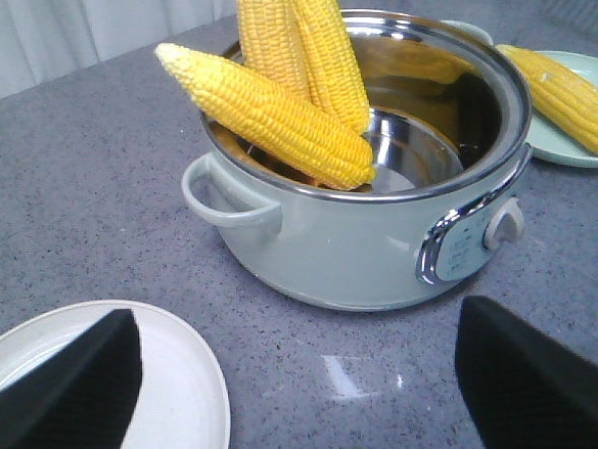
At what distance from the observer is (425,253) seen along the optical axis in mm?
323

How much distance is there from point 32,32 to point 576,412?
2.209 feet

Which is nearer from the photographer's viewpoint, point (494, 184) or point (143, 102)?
point (494, 184)

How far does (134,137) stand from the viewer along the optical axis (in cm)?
56.0

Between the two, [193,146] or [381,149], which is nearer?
[381,149]

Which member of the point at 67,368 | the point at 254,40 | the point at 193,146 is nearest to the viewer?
the point at 67,368

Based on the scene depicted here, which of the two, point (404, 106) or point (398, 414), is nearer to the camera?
point (398, 414)

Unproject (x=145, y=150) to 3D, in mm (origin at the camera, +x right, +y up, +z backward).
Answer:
(-166, 80, -544)

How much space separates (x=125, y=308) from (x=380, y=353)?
11.61 inches

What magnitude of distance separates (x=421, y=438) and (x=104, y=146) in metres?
0.425

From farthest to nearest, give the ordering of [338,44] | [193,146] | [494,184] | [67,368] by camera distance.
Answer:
[193,146], [338,44], [494,184], [67,368]

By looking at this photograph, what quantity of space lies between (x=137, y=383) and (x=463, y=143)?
0.367 m

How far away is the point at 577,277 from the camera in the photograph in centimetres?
42.1

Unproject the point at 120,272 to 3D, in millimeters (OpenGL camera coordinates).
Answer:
(-153, -41, -434)

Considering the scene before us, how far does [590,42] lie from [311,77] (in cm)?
47.8

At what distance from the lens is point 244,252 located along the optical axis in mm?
375

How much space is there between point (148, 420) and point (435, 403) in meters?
0.194

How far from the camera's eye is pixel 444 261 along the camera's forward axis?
331mm

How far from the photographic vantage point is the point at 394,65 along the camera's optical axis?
1.465 feet

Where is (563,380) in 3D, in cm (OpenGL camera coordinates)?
(4.3, -2.5, -8.3)

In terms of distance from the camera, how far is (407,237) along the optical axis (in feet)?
1.036

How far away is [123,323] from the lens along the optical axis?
10.9cm

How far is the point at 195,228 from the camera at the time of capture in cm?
46.6
